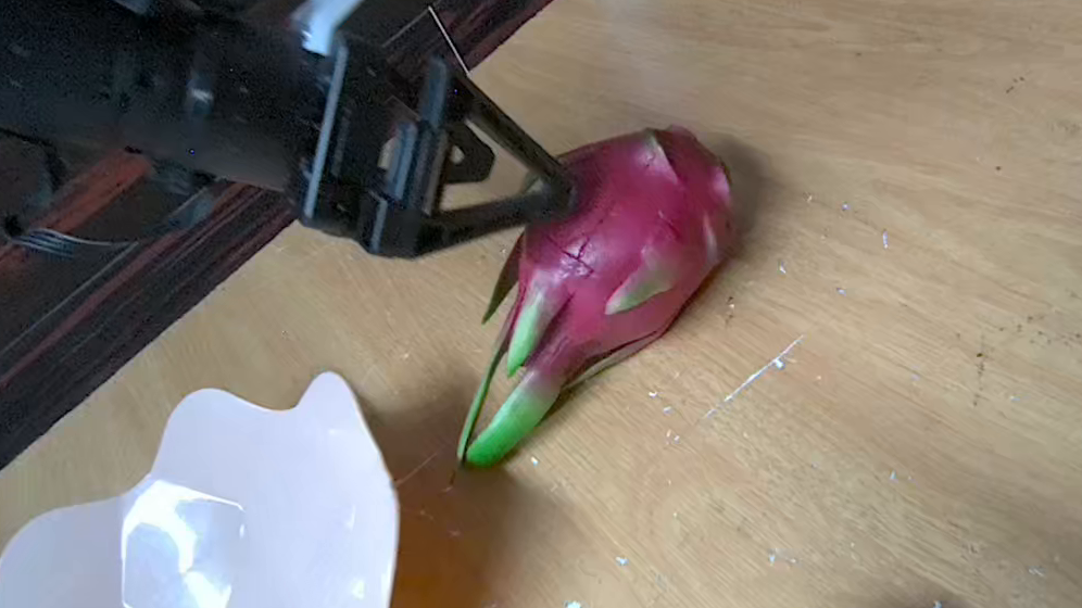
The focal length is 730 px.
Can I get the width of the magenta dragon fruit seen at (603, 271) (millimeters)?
I'd say 77 millimeters.

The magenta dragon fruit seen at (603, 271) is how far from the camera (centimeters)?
Somewhere near 32.9 centimeters.

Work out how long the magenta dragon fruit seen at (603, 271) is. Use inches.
It's about 7.0 inches long.

